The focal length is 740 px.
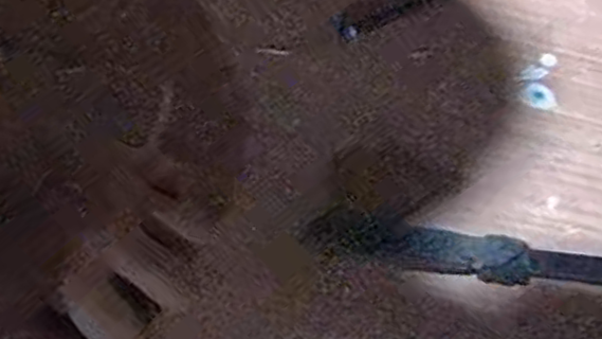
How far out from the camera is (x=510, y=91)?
0.412 meters

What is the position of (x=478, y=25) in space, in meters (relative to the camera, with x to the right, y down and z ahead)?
(0.104, -0.084, 0.423)

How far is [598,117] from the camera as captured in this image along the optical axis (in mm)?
400

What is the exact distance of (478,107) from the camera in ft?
1.365

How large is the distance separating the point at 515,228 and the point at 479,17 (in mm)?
127

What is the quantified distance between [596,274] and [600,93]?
0.103 meters

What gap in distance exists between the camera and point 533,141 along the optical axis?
0.400 m

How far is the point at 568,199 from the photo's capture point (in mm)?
390

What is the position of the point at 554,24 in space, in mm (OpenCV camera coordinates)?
(148, -84, 418)

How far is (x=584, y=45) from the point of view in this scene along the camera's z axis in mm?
412

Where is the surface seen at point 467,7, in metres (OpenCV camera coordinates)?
(0.099, -0.096, 0.428)

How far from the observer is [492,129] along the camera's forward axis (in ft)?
1.344

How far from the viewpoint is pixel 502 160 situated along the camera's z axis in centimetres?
40.3

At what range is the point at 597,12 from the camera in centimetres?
41.9
